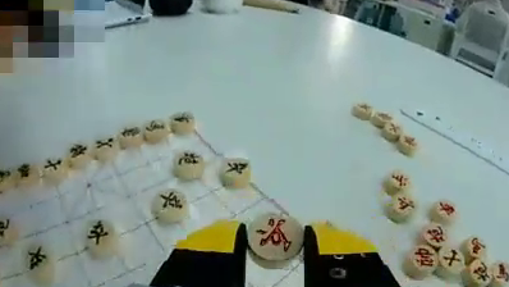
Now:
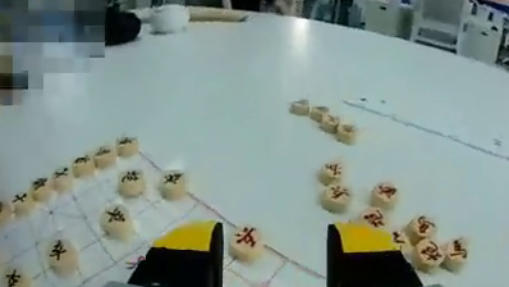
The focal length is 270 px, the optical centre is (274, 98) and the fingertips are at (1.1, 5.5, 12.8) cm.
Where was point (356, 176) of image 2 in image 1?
[419, 190]
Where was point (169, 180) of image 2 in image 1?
[234, 168]
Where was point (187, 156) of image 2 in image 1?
[249, 145]
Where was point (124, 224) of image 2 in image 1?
[181, 211]
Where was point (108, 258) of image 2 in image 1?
[157, 247]
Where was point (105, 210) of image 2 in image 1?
[158, 193]
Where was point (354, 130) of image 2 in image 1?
[415, 143]
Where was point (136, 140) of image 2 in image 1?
[192, 118]
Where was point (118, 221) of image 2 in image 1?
[174, 206]
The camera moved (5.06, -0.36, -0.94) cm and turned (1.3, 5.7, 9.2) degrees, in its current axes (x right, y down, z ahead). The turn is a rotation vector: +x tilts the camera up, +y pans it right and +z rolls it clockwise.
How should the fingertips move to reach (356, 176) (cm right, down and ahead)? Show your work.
Match in image 1: (419, 190)
Lens distortion: too large to triangulate
Estimated depth ≈ 25.7 cm
Right of the camera ≈ 8.3 cm
Down from the camera ≈ 8.0 cm
Offset = (right, down, depth) - fingertips = (8.3, 8.0, 25.7) - (1.1, 5.5, 12.8) = (7.2, 2.5, 12.9) cm
Would closing now pinch that exact spot? no
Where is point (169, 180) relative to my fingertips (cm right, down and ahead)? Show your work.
Match in image 1: (234, 168)
Lens distortion: too large to triangulate
Estimated depth ≈ 22.7 cm
Right of the camera ≈ -9.6 cm
Down from the camera ≈ 7.5 cm
Offset = (right, down, depth) - fingertips = (-9.6, 7.5, 22.7) - (1.1, 5.5, 12.8) = (-10.7, 2.0, 9.9) cm
Would closing now pinch that exact spot? no
